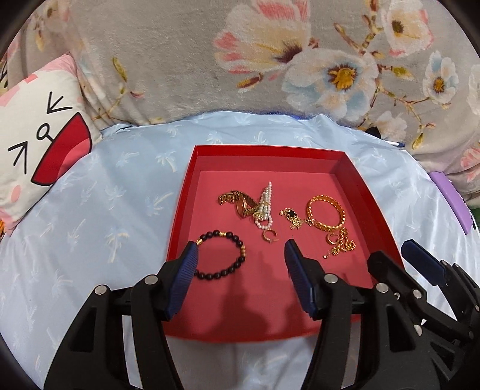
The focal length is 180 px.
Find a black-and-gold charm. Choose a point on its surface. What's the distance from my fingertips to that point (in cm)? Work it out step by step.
Where the fingertips would meet: at (239, 242), depth: about 13.1 cm
Black-and-gold charm: at (292, 217), depth: about 23.3 cm
Forward = object depth - fingertip depth = 23.3 - 13.1 = 10.2 cm
Right of the fingertips: about 6.9 cm
Down from the fingertips: about -0.4 cm
Distance = sqrt(forward^2 + right^2 + down^2) = sqrt(10.2^2 + 6.9^2 + (-0.4)^2) = 12.3 cm
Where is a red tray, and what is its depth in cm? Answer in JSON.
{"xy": [264, 151], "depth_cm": 26.8}
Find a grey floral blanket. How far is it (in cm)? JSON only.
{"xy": [270, 60], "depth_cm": 28.3}
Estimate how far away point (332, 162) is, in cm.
28.1
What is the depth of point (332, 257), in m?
0.20
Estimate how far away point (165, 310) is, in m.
0.06
